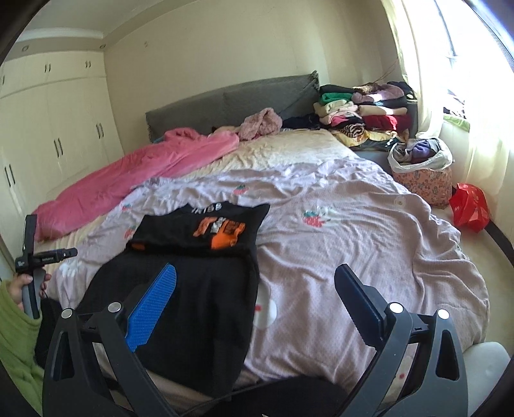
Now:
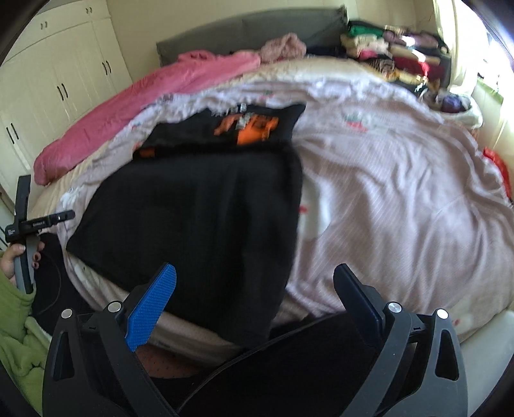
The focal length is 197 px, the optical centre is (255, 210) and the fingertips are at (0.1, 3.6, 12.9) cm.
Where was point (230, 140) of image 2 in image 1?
[206, 244]
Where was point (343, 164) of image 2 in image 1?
[292, 268]
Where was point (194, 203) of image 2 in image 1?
[178, 301]
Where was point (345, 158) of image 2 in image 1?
[294, 262]
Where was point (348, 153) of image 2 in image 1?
[298, 256]
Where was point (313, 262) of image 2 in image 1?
[263, 345]
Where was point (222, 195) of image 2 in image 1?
[199, 296]
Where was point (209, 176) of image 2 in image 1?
[189, 280]
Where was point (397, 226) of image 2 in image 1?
[330, 315]
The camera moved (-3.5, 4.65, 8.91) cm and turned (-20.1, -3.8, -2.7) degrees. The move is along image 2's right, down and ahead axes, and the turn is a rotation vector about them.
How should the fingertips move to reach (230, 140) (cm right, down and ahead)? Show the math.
Match in image 1: (206, 244)
Lens distortion: too large to triangulate
Depth by eye ~ 32.4 cm
Right of the camera ~ -4.3 cm
Down from the camera ~ -12.1 cm
From the fingertips = (right, down, depth) - fingertips = (-4.3, -12.1, 32.4) - (0.1, 3.6, 12.9) = (-4.4, -15.7, 19.5) cm
Is that point where the fingertips would close? no
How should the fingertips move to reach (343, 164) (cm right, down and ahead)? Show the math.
Match in image 1: (292, 268)
Lens distortion: too large to triangulate
Depth by eye ~ 23.8 cm
Right of the camera ~ 11.6 cm
Down from the camera ~ -6.1 cm
From the fingertips = (right, down, depth) - fingertips = (11.6, -6.1, 23.8) - (0.1, 3.6, 12.9) = (11.5, -9.7, 10.9) cm
Is that point where the fingertips would close? no
